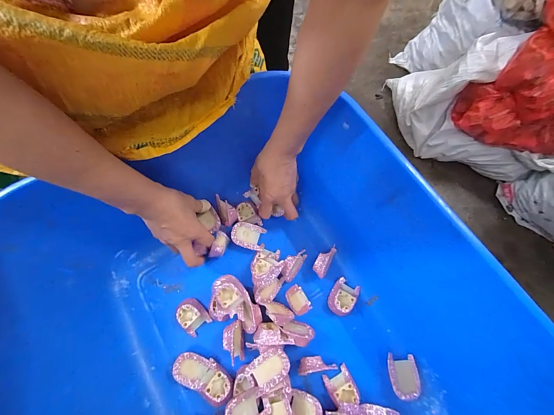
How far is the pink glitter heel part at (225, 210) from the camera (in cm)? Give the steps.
Opposite edges: (217, 194), (231, 226)
Actual size ≈ 5.9 cm
Apparent size = sqrt((231 - 217)^2 + (226 - 194)^2) = 35 px
Focal length ≈ 230 px
Depth = focal length * actual size / apparent size = 230 * 5.9 / 35 = 38.8 cm
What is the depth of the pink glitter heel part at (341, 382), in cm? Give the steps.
Opposite edges: (340, 366), (359, 403)
Actual size ≈ 6.0 cm
Apparent size = sqrt((359 - 340)^2 + (403 - 366)^2) = 42 px
Depth = focal length * actual size / apparent size = 230 * 6.0 / 42 = 32.9 cm
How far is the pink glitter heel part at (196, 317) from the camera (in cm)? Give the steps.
Opposite edges: (186, 299), (208, 322)
Actual size ≈ 5.1 cm
Apparent size = sqrt((208 - 186)^2 + (322 - 299)^2) = 32 px
Depth = focal length * actual size / apparent size = 230 * 5.1 / 32 = 36.7 cm
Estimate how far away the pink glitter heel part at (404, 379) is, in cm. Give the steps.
Opposite edges: (390, 352), (402, 400)
Actual size ≈ 7.0 cm
Apparent size = sqrt((402 - 390)^2 + (400 - 352)^2) = 49 px
Depth = focal length * actual size / apparent size = 230 * 7.0 / 49 = 32.9 cm
